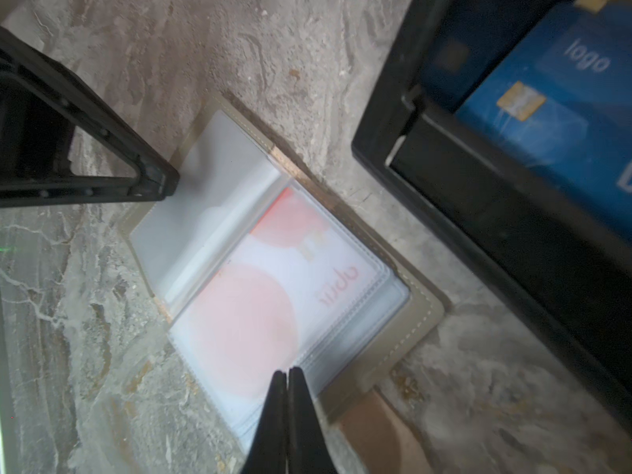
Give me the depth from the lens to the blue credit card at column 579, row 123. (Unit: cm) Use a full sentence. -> As far as I can tell, the blue credit card at column 579, row 123 is 9.3 cm from the camera.
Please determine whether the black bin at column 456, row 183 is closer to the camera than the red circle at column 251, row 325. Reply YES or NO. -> YES
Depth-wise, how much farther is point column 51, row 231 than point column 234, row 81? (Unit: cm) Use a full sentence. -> The difference in camera distance, point column 51, row 231 minus point column 234, row 81, is 2.7 cm.
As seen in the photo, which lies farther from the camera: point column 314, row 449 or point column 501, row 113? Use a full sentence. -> Ranking point column 314, row 449 and point column 501, row 113 by depth, the farther comes out as point column 501, row 113.
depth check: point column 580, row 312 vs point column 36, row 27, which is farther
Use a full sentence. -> Between point column 580, row 312 and point column 36, row 27, the one lying at greater depth is point column 36, row 27.
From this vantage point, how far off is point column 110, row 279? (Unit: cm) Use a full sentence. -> The range from the camera to point column 110, row 279 is 15.8 cm.
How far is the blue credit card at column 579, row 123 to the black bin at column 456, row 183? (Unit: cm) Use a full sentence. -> Going straight from the blue credit card at column 579, row 123 to the black bin at column 456, row 183 covers 4.8 cm.
